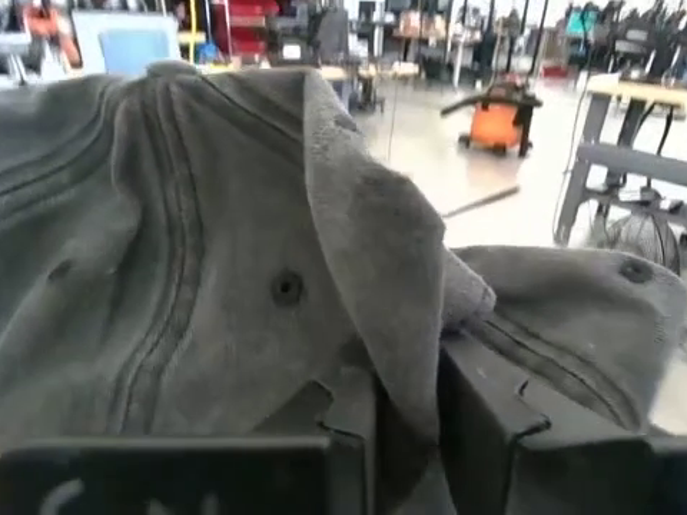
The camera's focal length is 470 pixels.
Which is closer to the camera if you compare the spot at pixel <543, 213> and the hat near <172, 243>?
The hat near <172, 243>
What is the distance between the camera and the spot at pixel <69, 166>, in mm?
About 134 mm
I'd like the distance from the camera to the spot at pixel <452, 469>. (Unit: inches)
About 3.3 in
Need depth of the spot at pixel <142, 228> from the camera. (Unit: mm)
About 125 mm
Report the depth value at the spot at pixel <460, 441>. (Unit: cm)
About 8.0 cm
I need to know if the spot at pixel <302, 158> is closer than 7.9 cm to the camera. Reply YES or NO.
NO
